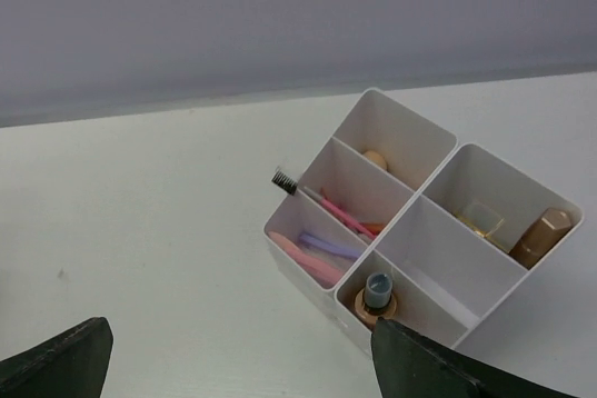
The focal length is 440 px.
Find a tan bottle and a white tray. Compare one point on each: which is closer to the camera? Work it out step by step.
Tan bottle: pixel (377, 300), depth: about 33.3 cm
White tray: pixel (450, 275), depth: about 37.9 cm
Compare the depths: 33.3 < 37.9
Answer: tan bottle
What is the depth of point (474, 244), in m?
0.321
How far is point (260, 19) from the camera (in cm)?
51.6
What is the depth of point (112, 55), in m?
0.591
